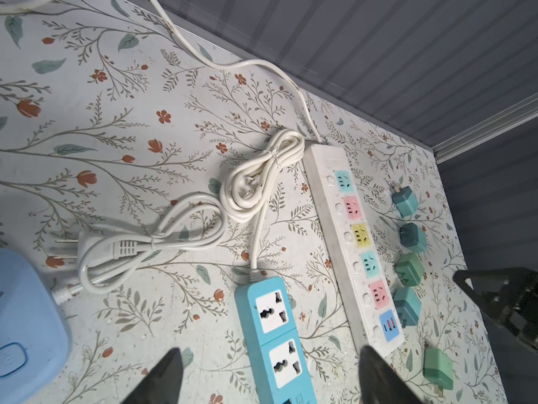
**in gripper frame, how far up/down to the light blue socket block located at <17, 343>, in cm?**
down by 5.0

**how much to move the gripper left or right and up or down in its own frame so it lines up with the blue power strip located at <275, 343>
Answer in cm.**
right by 0.8 and down by 13.2

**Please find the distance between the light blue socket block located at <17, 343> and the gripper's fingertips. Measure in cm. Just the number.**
17.6

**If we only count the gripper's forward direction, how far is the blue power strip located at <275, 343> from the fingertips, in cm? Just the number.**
11.2

